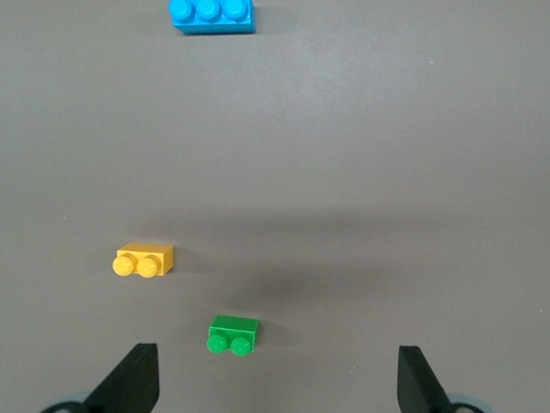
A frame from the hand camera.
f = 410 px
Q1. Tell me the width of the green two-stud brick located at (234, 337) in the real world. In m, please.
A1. Approximately 0.063 meters

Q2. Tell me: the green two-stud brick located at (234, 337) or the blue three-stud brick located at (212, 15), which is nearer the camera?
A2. The blue three-stud brick

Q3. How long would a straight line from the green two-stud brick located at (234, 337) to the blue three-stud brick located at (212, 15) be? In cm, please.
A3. Approximately 40.6 centimeters

